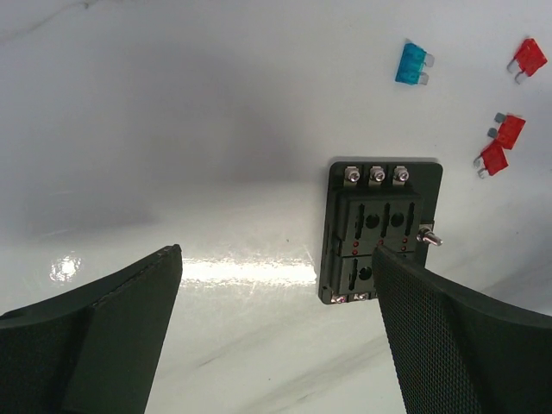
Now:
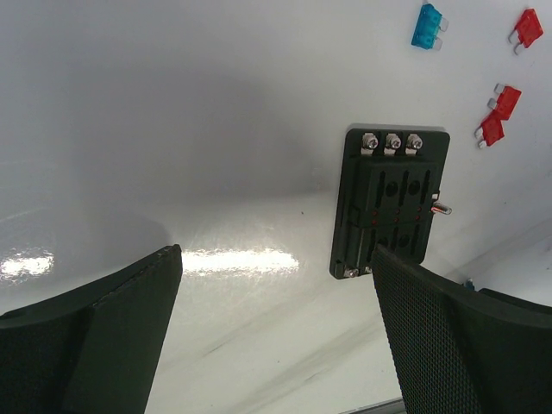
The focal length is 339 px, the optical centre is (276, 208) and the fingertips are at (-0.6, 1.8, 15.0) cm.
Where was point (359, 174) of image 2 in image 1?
[339, 206]
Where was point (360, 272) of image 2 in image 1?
[348, 299]
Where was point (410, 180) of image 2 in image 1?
[392, 212]
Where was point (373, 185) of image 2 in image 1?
[353, 217]
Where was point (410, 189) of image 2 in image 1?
[392, 221]
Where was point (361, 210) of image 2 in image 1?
[341, 240]
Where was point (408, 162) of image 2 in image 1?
[389, 195]
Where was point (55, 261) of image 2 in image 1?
[80, 267]
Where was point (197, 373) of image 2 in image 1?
[190, 384]
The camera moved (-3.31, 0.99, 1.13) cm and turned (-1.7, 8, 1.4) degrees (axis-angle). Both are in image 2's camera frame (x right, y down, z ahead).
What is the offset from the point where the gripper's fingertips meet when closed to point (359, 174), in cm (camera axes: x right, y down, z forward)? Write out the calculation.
Same point in image 1: (339, 206)
Lens distortion: small
Corrected for the turn = (339, 206) rotated by (1.7, -8, -1.4) degrees = (291, 195)
Shift in x = 291 − 359 = -68 px
Pixels from centre = 291 − 276 = 15 px
Depth = (focal length × move right − pixels from centre × move ahead) / shift = (339 × (-3.31) − 15 × 1.13) / (-68) = (-1122.09 − 16.95) / (-68) = -1139.04 / (-68) = 16.8 cm
Right of the camera = (x − centre x) × depth / focal length = (359 − 276) × 16.8 / 339 = 4.1 cm
Down from the camera = (y − centre y) × depth / focal length = (174 − 208) × 16.8 / 339 = -1.7 cm
Offset = (right, down, depth) − fingertips = (4.1, -1.7, 16.8) − (-0.6, 1.8, 15.0) = (4.7, -3.5, 1.8) cm
If I closed now, would that point be between the fingertips? no
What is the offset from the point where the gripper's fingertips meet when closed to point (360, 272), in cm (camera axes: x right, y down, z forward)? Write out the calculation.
Same point in image 1: (348, 299)
Lens distortion: small
Corrected for the turn = (348, 299) rotated by (1.7, -8, -1.4) degrees = (301, 285)
Shift in x = 301 − 360 = -59 px
Pixels from centre = 301 − 276 = 25 px
Depth = (focal length × move right − pixels from centre × move ahead) / shift = (339 × (-3.31) − 25 × 1.13) / (-59) = (-1122.09 − 28.25) / (-59) = -1150.34 / (-59) = 19.5 cm
Right of the camera = (x − centre x) × depth / focal length = (360 − 276) × 19.5 / 339 = 4.8 cm
Down from the camera = (y − centre y) × depth / focal length = (272 − 208) × 19.5 / 339 = 3.7 cm
Offset = (right, down, depth) − fingertips = (4.8, 3.7, 19.5) − (-0.6, 1.8, 15.0) = (5.4, 1.9, 4.5) cm
If I closed now, would that point be between the fingertips? no
